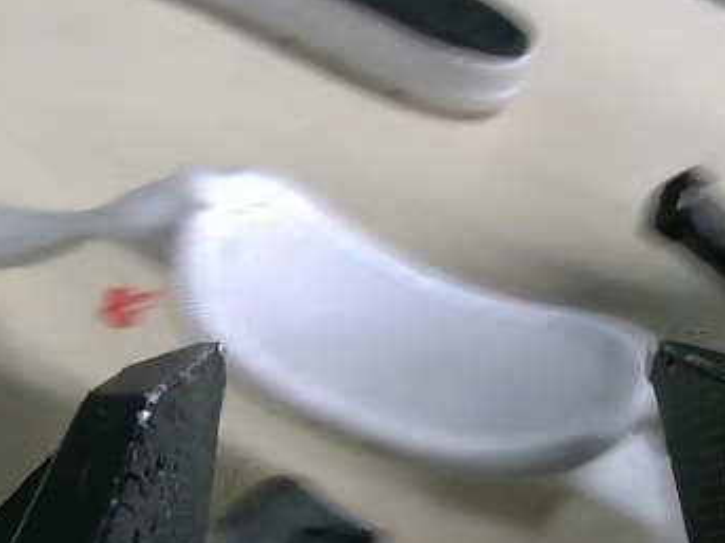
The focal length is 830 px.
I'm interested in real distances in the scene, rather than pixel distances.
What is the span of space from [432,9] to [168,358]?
0.234 meters

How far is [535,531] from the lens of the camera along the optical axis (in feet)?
0.512

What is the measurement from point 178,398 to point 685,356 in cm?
5.9

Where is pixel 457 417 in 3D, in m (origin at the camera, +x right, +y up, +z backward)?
(0.013, -0.020, -0.111)

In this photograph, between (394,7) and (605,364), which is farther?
(394,7)

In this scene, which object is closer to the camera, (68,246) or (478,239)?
(68,246)

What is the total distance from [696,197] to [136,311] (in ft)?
0.358

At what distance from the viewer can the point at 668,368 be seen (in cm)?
10.4

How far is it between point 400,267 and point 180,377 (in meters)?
0.054

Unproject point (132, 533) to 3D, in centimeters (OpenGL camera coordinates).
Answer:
(-1.9, -2.2, -6.8)

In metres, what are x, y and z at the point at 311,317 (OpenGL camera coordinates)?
(-0.007, -0.007, -0.120)

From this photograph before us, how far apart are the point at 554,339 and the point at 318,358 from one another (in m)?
0.037

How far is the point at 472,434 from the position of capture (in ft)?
0.352

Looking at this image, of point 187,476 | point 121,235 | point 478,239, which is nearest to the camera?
point 187,476

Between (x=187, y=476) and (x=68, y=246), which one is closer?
(x=187, y=476)

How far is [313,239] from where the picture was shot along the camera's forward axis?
13.1cm

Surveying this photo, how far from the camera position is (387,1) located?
0.969 ft

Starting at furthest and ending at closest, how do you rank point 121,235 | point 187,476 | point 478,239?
1. point 478,239
2. point 121,235
3. point 187,476

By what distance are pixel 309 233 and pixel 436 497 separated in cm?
5.8

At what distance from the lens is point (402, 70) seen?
0.289m

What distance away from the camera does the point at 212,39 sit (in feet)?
0.916

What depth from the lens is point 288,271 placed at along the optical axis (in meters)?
0.124

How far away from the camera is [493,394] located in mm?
115
